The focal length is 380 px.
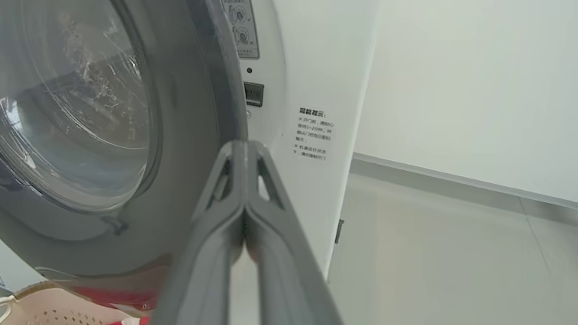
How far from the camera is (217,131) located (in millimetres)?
213

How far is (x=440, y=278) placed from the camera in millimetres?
797

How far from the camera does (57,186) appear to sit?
1.270ft

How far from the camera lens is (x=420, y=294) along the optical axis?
0.756 meters

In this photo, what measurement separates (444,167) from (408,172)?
128 mm

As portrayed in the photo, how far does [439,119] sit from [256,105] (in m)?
0.699

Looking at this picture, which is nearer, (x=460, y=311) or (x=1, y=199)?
(x=1, y=199)

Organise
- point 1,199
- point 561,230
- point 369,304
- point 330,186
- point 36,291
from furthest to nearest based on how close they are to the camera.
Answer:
point 561,230
point 369,304
point 36,291
point 1,199
point 330,186

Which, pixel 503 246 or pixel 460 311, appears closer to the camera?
pixel 460 311

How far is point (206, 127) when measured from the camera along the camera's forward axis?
0.216 metres

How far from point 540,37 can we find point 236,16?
0.723 meters

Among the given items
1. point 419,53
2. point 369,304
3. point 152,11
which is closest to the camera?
point 152,11

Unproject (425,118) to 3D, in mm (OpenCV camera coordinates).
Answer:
(309, -103, 917)

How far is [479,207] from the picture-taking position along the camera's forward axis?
3.283 ft

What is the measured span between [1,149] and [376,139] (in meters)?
0.803

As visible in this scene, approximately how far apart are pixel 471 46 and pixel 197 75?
0.760 metres

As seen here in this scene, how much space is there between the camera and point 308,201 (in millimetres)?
338

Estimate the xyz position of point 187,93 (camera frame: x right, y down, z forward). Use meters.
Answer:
(-0.059, -0.040, 0.211)

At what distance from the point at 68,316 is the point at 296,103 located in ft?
1.488

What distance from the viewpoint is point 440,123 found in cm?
91.5

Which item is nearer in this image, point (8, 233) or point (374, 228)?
point (8, 233)

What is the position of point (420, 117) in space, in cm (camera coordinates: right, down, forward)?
(29.8, -10.7, 91.7)

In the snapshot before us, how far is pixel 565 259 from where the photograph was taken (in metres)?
0.890
